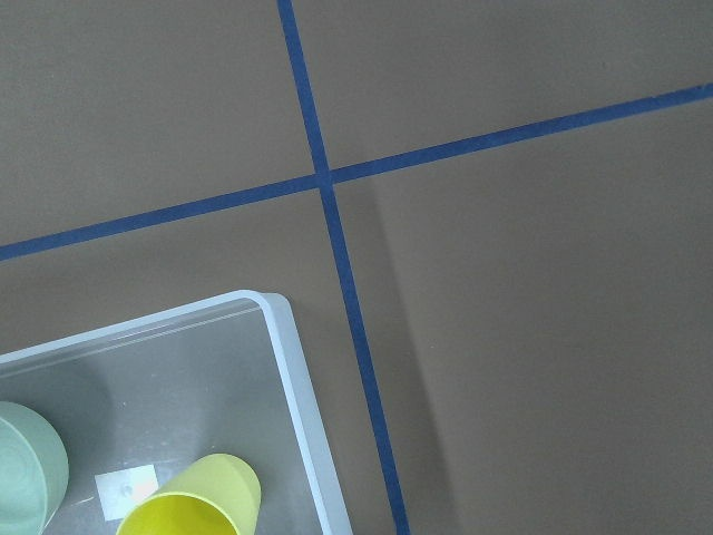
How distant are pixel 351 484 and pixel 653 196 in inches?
11.54

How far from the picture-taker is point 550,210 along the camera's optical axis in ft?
1.184

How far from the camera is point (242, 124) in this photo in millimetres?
365

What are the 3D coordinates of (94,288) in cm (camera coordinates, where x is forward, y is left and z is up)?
(37.4, 19.0, -1.3)

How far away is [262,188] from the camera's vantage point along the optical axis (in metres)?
0.367

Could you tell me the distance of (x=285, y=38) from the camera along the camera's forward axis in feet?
1.186

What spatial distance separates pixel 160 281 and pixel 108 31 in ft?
0.591

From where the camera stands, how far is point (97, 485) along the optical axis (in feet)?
1.244

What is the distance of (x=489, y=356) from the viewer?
14.43 inches

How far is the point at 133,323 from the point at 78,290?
14.0 cm

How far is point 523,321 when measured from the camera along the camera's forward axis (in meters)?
0.365

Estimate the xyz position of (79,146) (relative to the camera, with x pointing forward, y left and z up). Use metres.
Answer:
(0.369, 0.198, 0.088)

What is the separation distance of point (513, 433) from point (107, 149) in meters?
0.352

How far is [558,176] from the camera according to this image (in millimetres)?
360

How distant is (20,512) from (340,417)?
241mm

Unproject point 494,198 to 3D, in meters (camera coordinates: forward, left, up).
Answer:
(0.362, -0.096, 0.050)

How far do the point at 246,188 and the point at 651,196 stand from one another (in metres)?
0.282

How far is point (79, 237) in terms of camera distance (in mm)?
372
